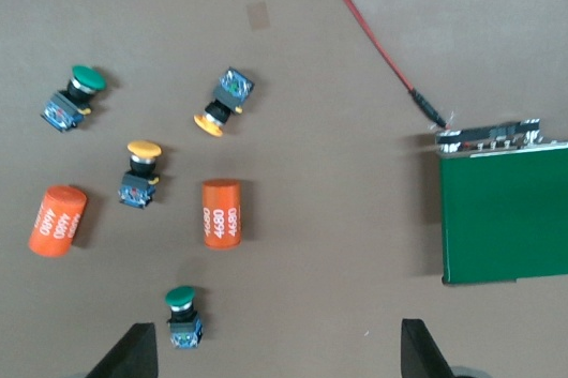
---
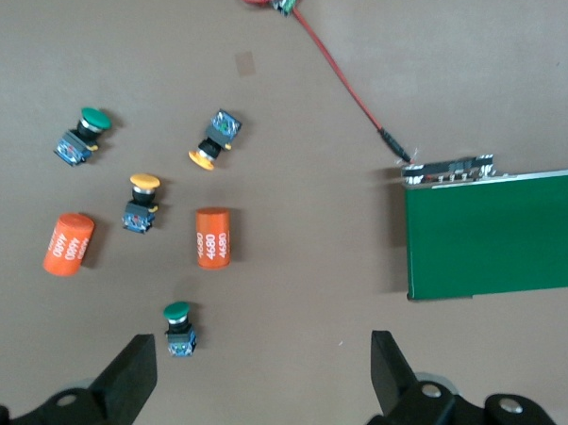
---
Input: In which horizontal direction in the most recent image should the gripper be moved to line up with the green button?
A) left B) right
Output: A) left
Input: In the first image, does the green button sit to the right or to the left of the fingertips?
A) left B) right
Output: A) left
